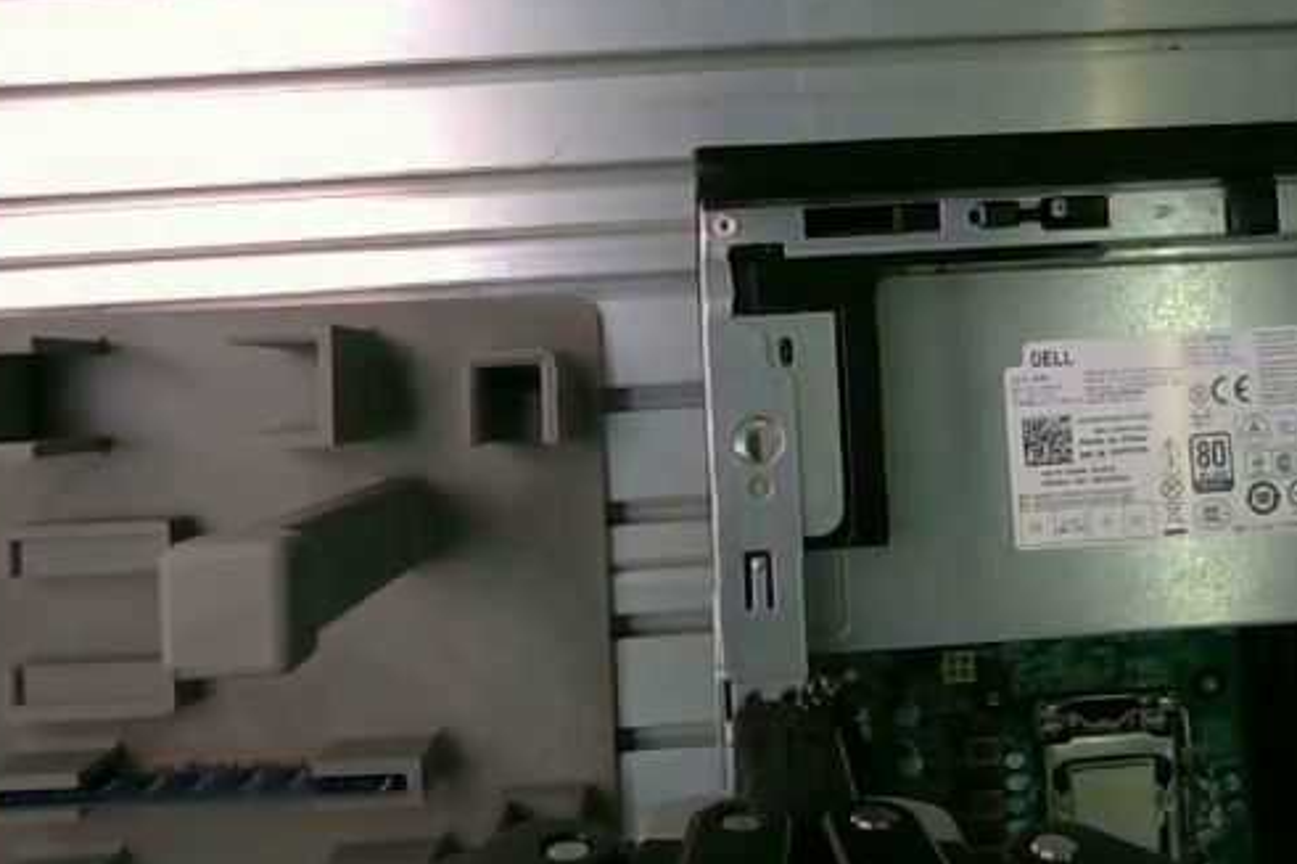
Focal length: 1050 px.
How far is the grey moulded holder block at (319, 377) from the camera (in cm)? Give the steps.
True span ≈ 3.8 cm
Endpoints: (313, 327), (329, 448)
Span in pixels = sqrt((329 - 313)^2 + (448 - 327)^2) = 122 px
Depth = focal length * true span / span in pixels = 1050 * 3.8 / 122 = 32.7 cm
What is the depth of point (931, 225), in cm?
20.5
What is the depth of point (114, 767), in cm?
35.1
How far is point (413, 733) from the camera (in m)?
0.357
